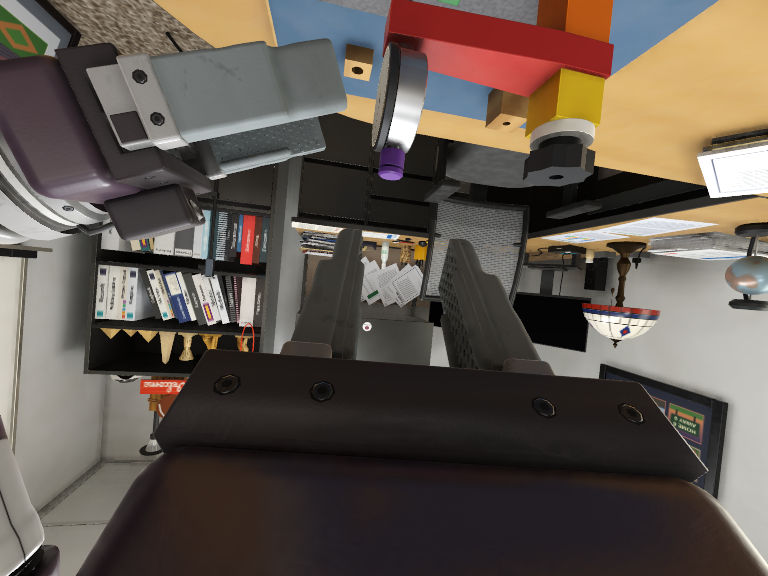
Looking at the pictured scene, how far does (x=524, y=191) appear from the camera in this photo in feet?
8.779

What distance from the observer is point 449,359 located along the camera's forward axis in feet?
0.385

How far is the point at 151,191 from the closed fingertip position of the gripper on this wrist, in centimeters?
13.2

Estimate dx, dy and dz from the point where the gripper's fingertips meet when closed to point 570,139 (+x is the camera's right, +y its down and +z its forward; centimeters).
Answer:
(10.9, -8.0, 4.9)

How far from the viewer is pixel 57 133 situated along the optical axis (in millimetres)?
123

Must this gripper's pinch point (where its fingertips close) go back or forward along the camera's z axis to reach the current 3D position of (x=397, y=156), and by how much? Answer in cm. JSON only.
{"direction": "forward", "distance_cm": 3.6}

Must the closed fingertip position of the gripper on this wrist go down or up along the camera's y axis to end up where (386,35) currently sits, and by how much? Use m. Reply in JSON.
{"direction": "up", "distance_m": 0.136}

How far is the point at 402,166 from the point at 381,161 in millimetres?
13

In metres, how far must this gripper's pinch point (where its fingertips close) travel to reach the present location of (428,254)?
1.255

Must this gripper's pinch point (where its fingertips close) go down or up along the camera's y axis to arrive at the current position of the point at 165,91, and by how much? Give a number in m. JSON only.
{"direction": "up", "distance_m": 0.064}

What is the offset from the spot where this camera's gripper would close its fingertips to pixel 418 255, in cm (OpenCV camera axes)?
(23.3, -21.4, 208.1)

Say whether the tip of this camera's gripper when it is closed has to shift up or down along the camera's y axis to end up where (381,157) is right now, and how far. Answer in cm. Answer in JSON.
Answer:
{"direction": "up", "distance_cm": 6.5}

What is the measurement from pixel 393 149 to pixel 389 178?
0.057 feet

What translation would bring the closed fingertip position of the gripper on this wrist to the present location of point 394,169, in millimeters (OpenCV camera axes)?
(-3, -57, 35)

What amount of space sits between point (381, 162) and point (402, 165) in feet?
0.042

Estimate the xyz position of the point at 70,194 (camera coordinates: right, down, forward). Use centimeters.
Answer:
(-12.9, -3.8, 13.1)

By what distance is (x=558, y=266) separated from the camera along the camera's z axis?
1871 millimetres

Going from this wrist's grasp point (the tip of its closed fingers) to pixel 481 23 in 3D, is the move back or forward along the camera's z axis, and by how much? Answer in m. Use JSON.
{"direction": "forward", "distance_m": 0.034}

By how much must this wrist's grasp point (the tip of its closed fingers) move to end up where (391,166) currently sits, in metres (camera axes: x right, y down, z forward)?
(-0.004, -0.058, 0.035)

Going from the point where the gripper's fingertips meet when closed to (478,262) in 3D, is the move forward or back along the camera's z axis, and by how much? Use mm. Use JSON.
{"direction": "back", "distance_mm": 23}
